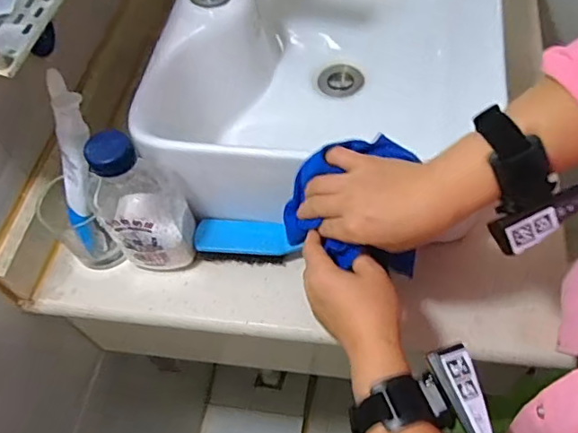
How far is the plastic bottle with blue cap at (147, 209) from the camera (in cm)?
51.4
